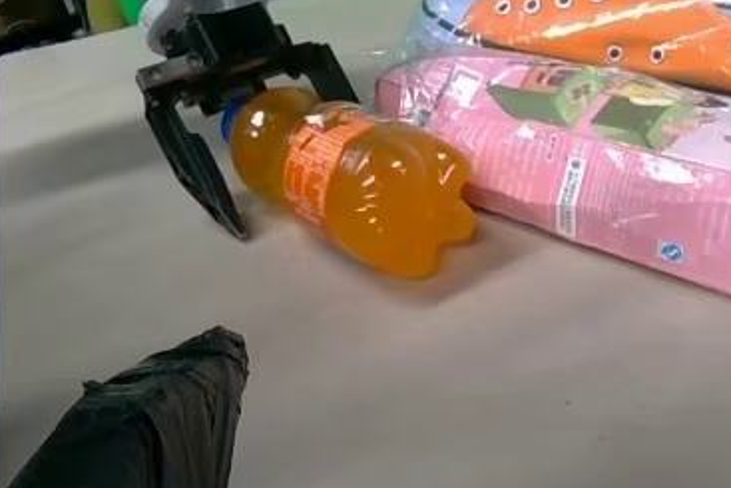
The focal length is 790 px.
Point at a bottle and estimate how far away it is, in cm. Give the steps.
Position in the image: (365, 178)
Edge pixels: (319, 227), (380, 120)
Size in the image = √((380 − 319)² + (227 − 120)²) = 123 px
Real size ≈ 5.1 cm
Depth = focal length × real size / size in the image = 790 × 5.1 / 123 = 32.8 cm
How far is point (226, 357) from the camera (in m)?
0.098
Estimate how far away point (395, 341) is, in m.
0.310
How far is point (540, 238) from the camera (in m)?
0.353
